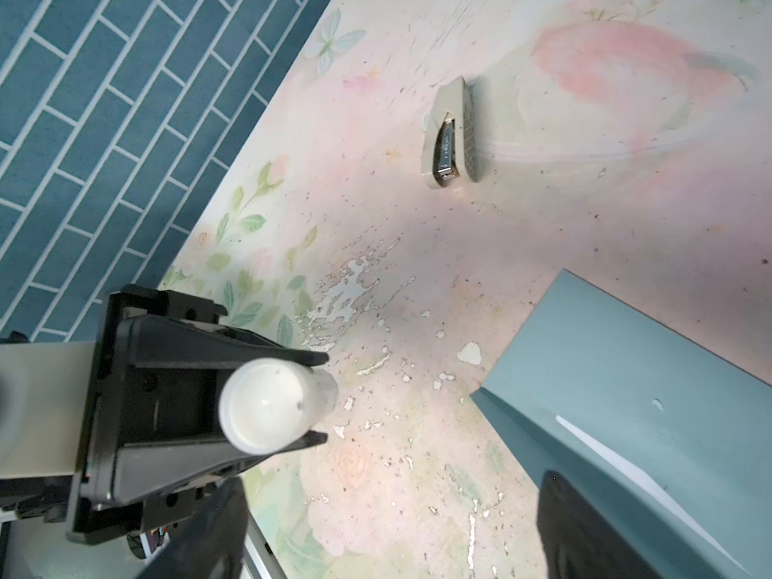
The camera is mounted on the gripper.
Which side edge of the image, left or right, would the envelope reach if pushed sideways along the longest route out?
left
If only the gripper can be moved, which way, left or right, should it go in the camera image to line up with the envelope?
right
